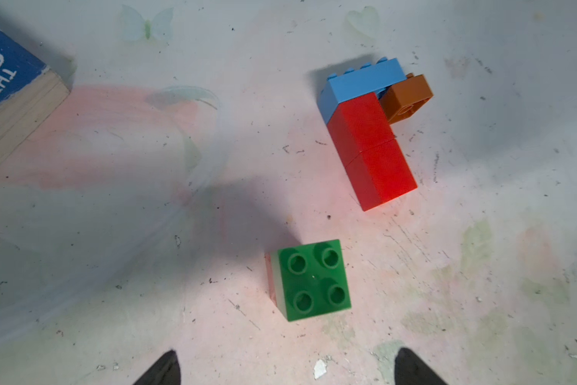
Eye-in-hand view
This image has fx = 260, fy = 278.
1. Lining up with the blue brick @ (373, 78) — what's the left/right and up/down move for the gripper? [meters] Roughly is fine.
right: 0.07; up: 0.08
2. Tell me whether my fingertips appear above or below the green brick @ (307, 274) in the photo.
below
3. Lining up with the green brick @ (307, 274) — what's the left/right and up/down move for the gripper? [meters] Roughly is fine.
right: 0.01; up: 0.01
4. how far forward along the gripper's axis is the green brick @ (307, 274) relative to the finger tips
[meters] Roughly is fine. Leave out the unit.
0.03
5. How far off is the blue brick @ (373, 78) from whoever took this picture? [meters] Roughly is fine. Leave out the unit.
0.20
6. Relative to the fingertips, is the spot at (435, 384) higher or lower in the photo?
lower
